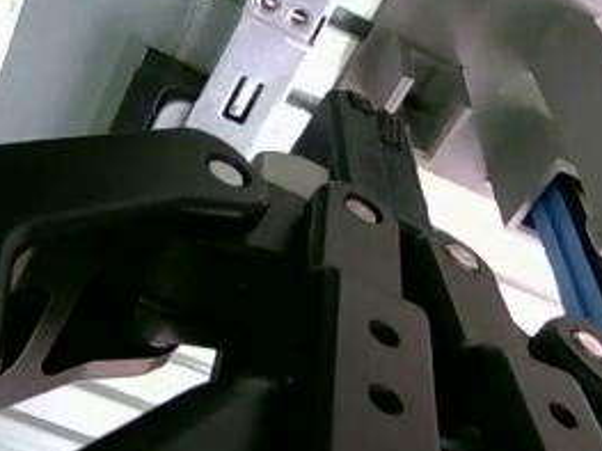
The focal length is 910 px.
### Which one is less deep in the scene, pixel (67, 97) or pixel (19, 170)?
pixel (19, 170)

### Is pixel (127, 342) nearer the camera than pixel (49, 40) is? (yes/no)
yes

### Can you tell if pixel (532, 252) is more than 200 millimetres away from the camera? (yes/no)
yes

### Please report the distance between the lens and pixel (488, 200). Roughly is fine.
~412 millimetres

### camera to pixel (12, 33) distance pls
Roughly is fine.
~204 millimetres

